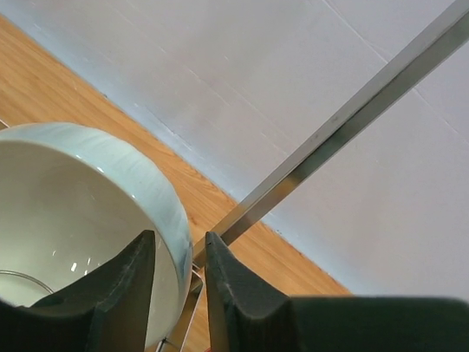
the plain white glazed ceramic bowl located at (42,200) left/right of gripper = Left
